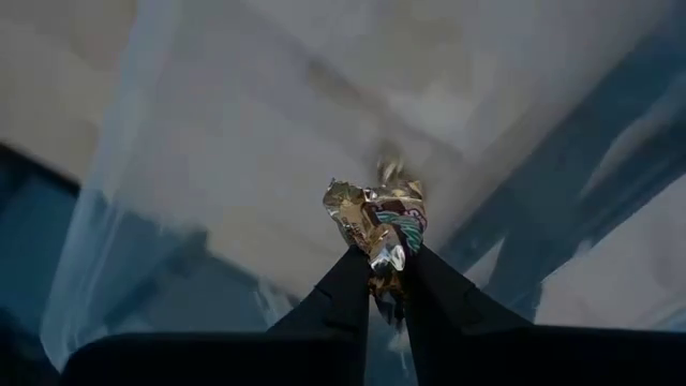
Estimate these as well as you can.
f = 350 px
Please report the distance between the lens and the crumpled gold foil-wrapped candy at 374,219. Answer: 10.3 centimeters.
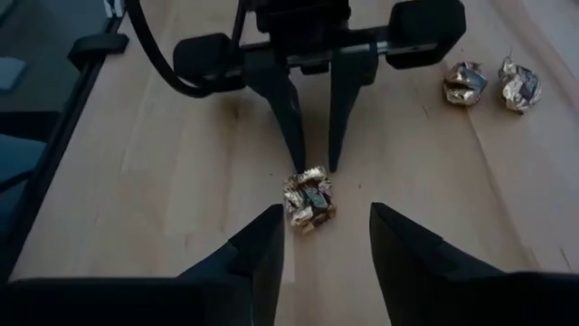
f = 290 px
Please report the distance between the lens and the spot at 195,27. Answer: 32.0 centimeters.
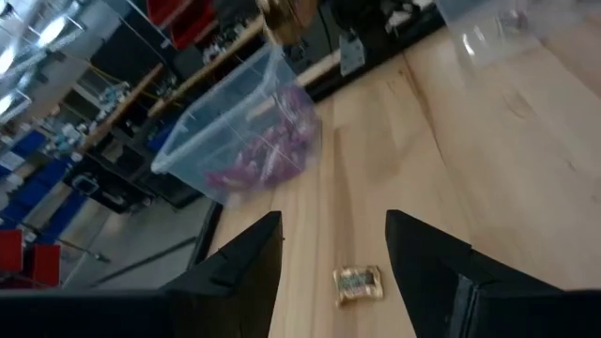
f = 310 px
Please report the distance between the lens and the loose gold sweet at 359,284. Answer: 28.0 centimeters.
